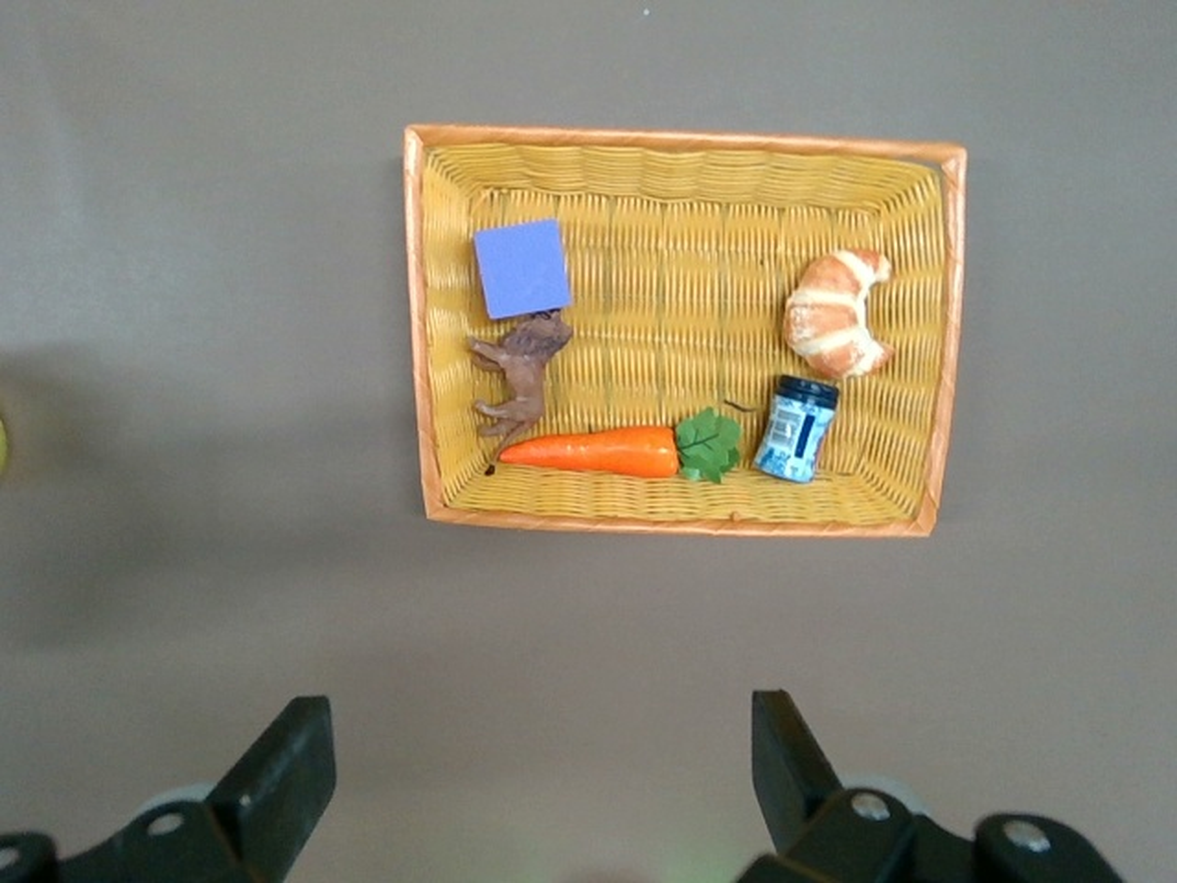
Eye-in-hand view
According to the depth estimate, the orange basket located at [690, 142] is 478 millimetres from the camera.
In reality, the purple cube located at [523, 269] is 62 millimetres wide.
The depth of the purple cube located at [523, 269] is 497 millimetres.
